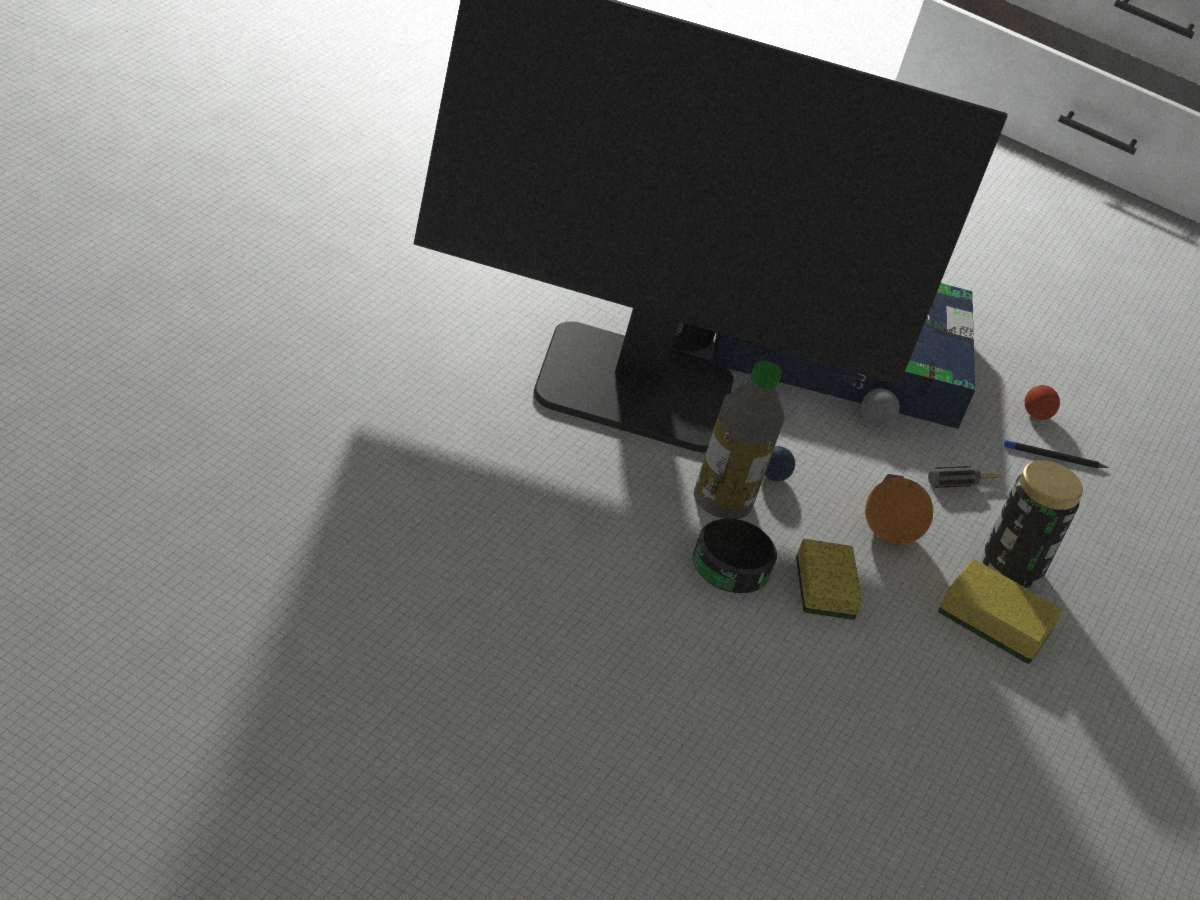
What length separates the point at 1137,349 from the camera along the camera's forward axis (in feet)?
8.50

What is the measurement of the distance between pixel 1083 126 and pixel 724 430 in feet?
3.48

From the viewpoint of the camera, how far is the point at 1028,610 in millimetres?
2082

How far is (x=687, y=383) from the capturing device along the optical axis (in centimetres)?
229.8

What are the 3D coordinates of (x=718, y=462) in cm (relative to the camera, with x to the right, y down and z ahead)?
(12.7, 1.3, 210.3)

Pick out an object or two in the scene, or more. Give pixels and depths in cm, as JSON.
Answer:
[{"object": "ball", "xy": [1042, 402], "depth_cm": 238.7}, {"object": "pencil", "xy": [1053, 454], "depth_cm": 235.6}]

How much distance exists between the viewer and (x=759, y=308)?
7.162 feet

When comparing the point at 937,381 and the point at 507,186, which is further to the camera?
the point at 937,381

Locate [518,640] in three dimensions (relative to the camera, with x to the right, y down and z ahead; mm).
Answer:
(-80, 187, 1929)

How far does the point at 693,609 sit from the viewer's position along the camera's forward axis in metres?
2.02

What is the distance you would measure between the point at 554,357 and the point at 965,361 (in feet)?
1.64

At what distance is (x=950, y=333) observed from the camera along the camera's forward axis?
2.41 metres

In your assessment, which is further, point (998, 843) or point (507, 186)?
point (507, 186)

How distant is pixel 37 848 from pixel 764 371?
869mm

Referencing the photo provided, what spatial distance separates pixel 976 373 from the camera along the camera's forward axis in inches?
97.03

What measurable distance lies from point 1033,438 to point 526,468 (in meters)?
0.66

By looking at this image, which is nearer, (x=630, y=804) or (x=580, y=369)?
(x=630, y=804)

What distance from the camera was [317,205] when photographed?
2429mm
